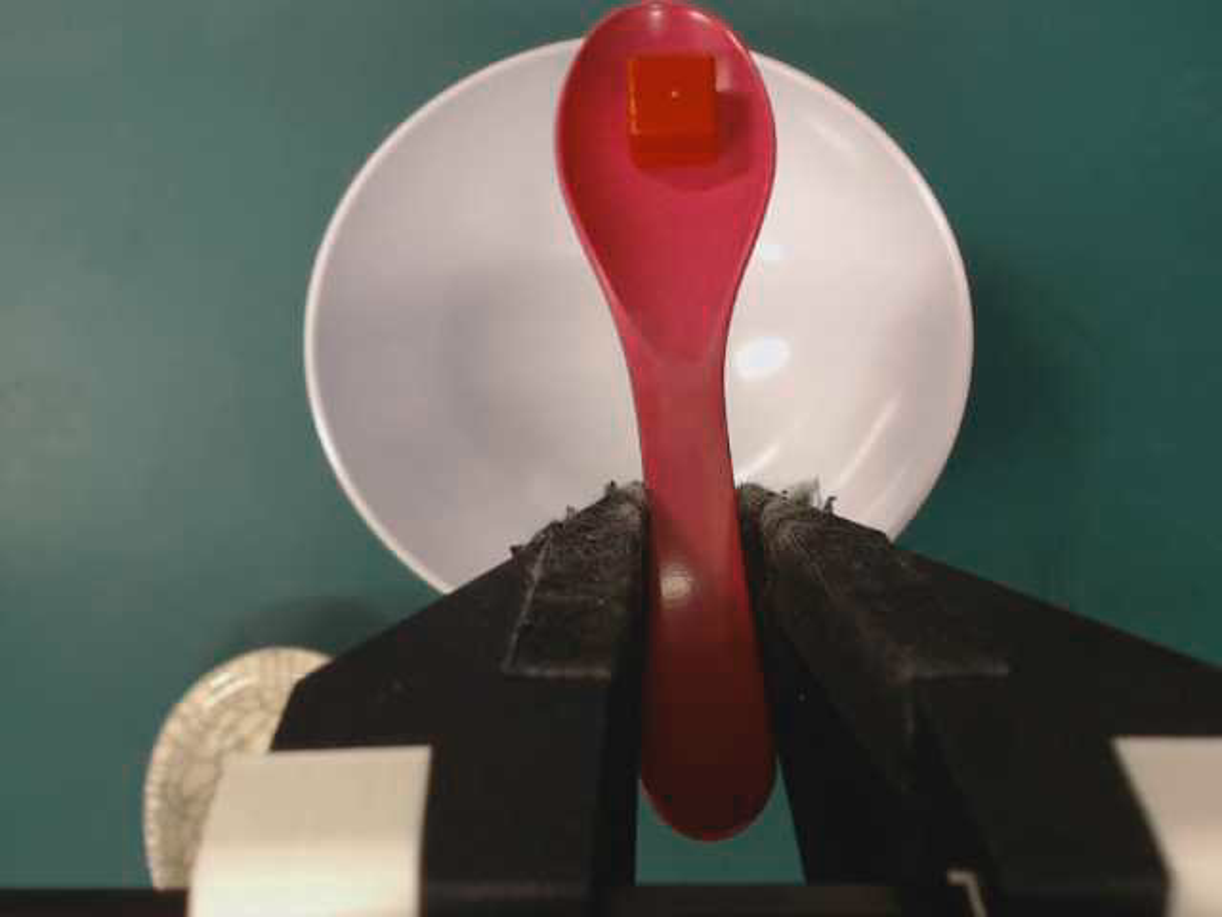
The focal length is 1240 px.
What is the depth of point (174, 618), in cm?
33.2
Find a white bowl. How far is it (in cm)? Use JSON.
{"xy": [468, 377], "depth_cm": 32.7}
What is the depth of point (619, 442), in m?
0.334
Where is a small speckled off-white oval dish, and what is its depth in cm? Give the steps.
Location: (231, 707)
Opposite edges: (145, 852), (272, 648)
Apparent span = sqrt((272 - 145)^2 + (852 - 648)^2) = 240 px
Real span ≈ 5.5 cm
Depth = focal length * real span / apparent span = 1240 * 5.5 / 240 = 28.4 cm
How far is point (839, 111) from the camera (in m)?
0.300
